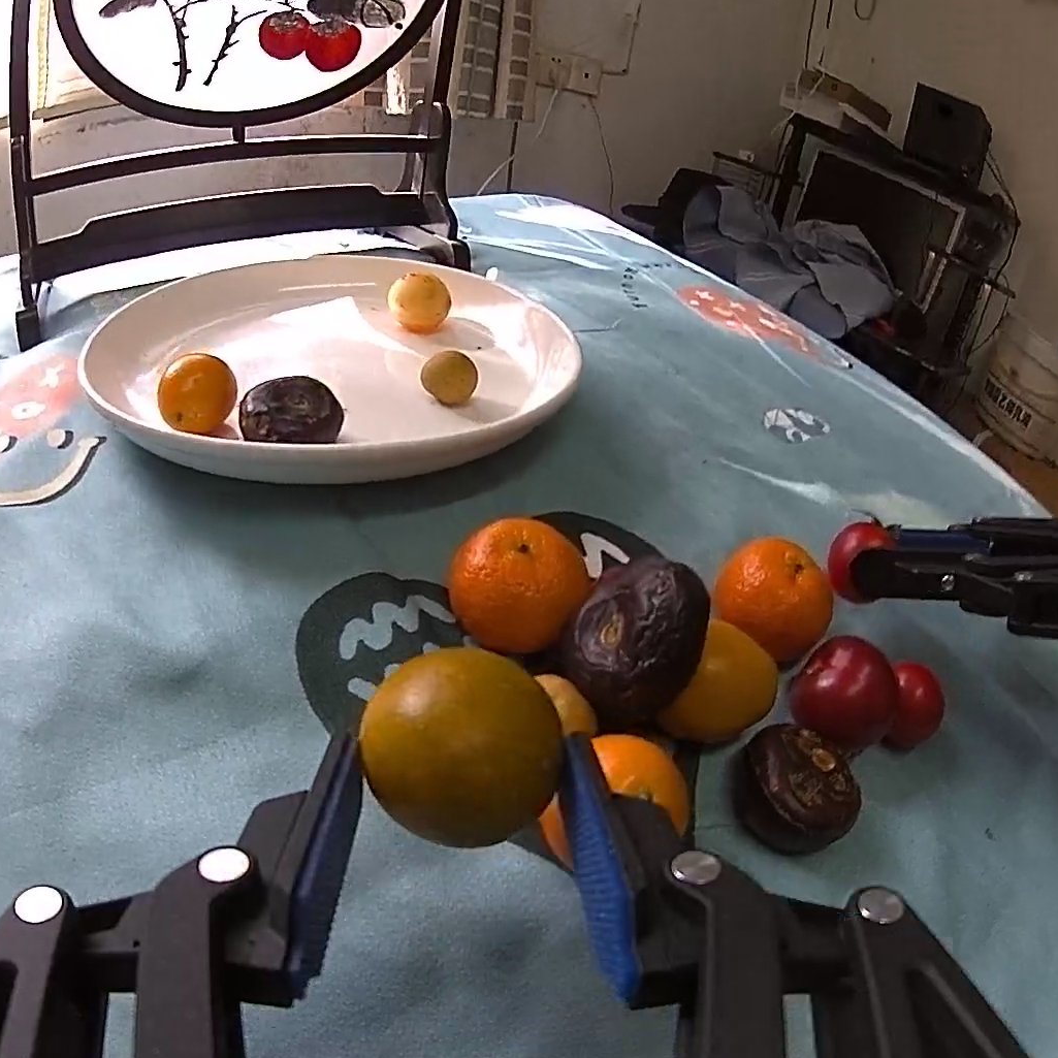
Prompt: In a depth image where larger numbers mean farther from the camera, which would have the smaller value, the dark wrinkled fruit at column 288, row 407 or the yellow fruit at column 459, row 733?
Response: The yellow fruit

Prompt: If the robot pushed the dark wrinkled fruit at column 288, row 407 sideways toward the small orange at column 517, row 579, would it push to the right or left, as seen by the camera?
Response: Right

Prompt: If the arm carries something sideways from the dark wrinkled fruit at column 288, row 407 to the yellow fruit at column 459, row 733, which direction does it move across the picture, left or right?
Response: Right

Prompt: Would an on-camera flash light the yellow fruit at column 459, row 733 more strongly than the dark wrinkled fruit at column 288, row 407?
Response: Yes

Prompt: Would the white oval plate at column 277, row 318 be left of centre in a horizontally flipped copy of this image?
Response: No

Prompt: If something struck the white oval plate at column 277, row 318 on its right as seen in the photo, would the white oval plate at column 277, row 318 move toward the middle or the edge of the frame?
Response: The edge

